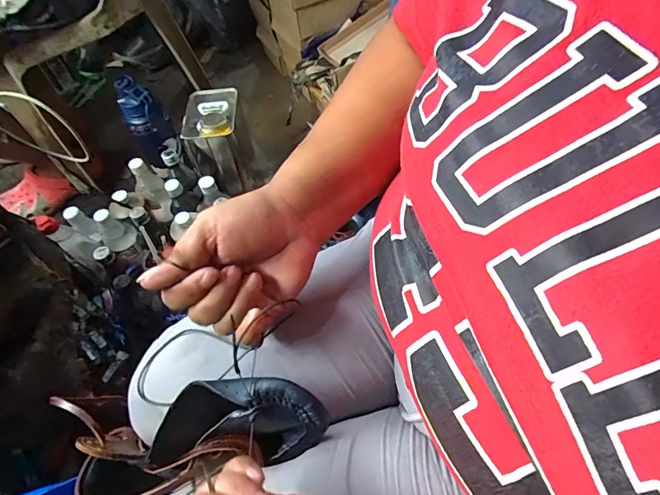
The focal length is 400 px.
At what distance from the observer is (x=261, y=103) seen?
128.6 cm

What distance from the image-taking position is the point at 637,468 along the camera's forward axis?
11.7 cm

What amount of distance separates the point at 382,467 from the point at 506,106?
23.5 centimetres

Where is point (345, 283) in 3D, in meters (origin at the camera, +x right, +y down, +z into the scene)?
(0.013, 0.031, 0.337)

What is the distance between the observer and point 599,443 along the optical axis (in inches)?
4.95

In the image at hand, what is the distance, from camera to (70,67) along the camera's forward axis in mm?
1260

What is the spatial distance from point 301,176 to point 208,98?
0.67 m

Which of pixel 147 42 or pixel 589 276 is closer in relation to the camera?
pixel 589 276

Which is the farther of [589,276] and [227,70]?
[227,70]

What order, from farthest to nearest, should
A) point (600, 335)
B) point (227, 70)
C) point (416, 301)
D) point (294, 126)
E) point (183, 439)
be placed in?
point (227, 70)
point (294, 126)
point (183, 439)
point (416, 301)
point (600, 335)

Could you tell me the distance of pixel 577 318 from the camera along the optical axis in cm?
13.1

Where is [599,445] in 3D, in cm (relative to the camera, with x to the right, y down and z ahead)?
(8.6, 6.3, 12.6)

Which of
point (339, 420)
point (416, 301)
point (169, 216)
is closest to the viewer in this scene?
point (416, 301)

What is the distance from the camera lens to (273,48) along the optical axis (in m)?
1.33

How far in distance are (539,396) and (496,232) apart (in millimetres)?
61

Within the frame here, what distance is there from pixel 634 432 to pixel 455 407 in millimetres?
91

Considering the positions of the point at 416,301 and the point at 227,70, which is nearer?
the point at 416,301

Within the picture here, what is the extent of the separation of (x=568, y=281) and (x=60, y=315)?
59.9 centimetres

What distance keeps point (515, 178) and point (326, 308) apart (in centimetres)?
20.2

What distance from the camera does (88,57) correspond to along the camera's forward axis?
126.0cm

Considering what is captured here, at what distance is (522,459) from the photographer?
177 mm

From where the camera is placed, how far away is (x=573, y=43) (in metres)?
0.14

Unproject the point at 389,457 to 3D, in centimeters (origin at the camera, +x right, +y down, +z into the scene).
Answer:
(4.1, 14.5, 27.2)
